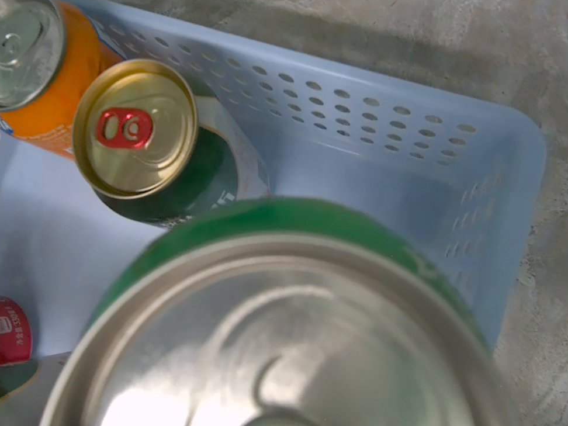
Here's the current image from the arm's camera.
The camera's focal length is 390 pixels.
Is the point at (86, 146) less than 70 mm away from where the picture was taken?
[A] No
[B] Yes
[A]

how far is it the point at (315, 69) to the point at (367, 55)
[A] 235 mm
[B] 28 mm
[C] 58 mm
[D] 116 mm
[D]

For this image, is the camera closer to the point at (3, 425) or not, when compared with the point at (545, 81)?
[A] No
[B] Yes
[B]

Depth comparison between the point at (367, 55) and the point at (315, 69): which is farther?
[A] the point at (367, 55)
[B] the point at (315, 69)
[A]

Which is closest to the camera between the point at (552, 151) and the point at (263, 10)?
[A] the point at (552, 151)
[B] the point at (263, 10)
[A]

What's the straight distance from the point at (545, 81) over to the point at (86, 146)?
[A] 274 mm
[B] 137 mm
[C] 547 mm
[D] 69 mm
[A]

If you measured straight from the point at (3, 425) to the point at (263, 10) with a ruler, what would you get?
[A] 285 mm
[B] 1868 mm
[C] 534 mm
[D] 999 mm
[A]

